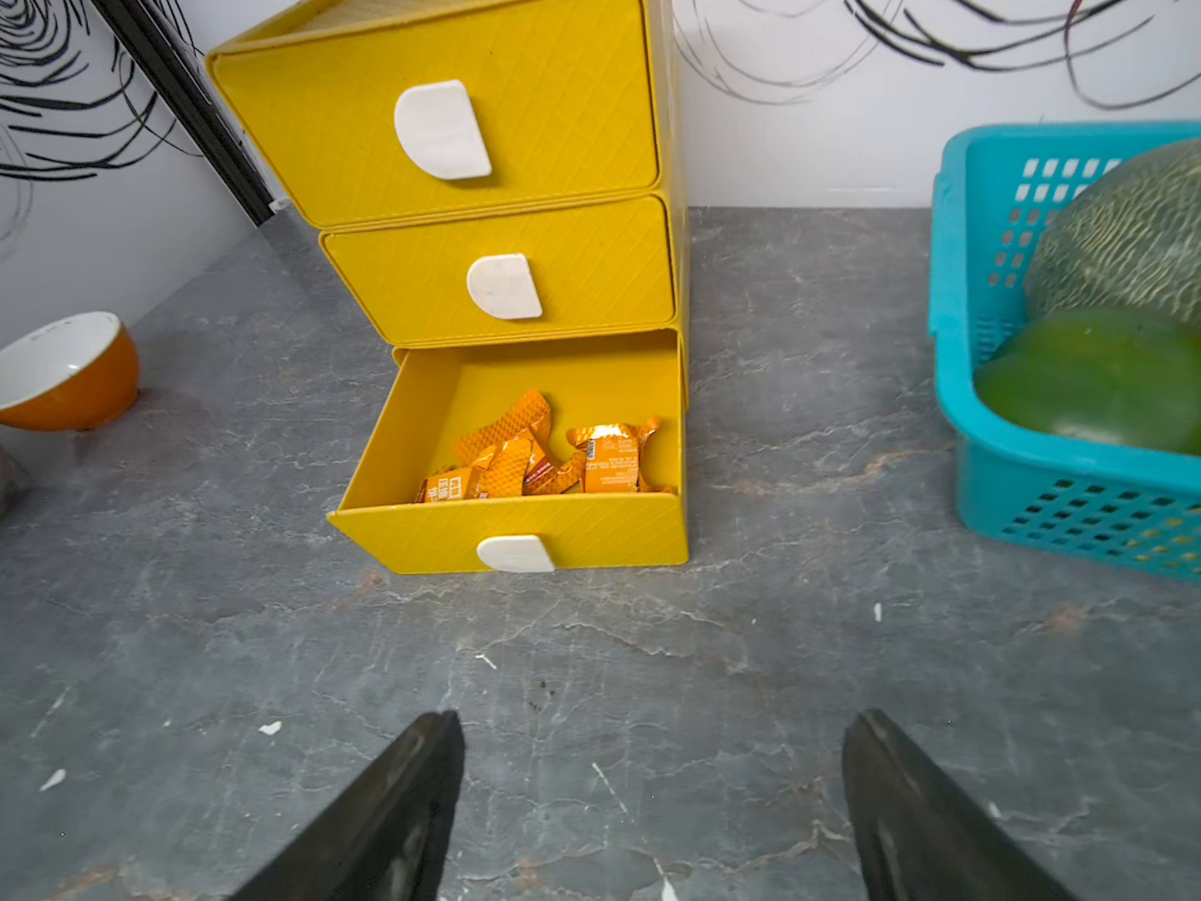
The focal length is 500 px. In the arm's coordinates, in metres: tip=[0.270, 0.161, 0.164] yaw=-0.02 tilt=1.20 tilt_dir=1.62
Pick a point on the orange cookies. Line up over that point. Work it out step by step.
Orange cookies: at (523, 459)
Where the gripper would land: (719, 842)
Error right in the picture ≈ -0.106 m
Error up in the picture ≈ 0.179 m
Picture right, in the arm's axes = (cos(yaw), sin(yaw)) = (cos(-0.02), sin(-0.02)) = (1.000, -0.020)
Picture up, in the arm's axes = (-sin(yaw), cos(yaw)) = (0.020, 1.000)
Move = error right · picture right + error up · picture up = -0.106 · (1.000, -0.020) + 0.179 · (0.020, 1.000) = (-0.102, 0.181) m
Goal = tip + move = (0.270, 0.161) + (-0.102, 0.181) = (0.168, 0.342) m
Distance to move = √((-0.102)² + 0.181²) = 0.208 m
Lined up already (within 0.02 m)? 0.208 ≥ 0.02, so no
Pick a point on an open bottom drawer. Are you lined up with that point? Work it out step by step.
Open bottom drawer: at (413, 531)
Where the gripper would land: (719, 842)
Error right in the picture ≈ -0.148 m
Error up in the picture ≈ 0.120 m
Picture right, in the arm's axes = (cos(yaw), sin(yaw)) = (cos(-0.02), sin(-0.02)) = (1.000, -0.020)
Picture up, in the arm's axes = (-sin(yaw), cos(yaw)) = (0.020, 1.000)
Move = error right · picture right + error up · picture up = -0.148 · (1.000, -0.020) + 0.120 · (0.020, 1.000) = (-0.146, 0.123) m
Goal = tip + move = (0.270, 0.161) + (-0.146, 0.123) = (0.124, 0.284) m
Distance to move = √((-0.146)² + 0.123²) = 0.191 m
Lined up (within 0.02 m)? 0.191 ≥ 0.02, so no
